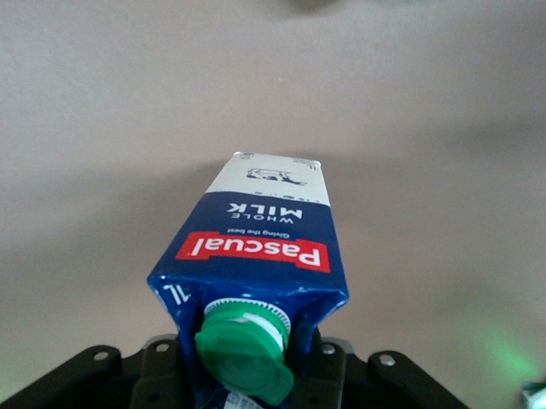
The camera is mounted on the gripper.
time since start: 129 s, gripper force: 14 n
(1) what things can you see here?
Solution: a blue and white milk carton with a green cap, held by a black gripper over a plain pale surface, plus part of something at the lower right edge.
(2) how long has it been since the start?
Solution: 129 seconds
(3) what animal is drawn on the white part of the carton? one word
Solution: cow
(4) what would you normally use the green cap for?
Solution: closing the carton
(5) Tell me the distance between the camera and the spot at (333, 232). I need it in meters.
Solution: 0.144 metres.
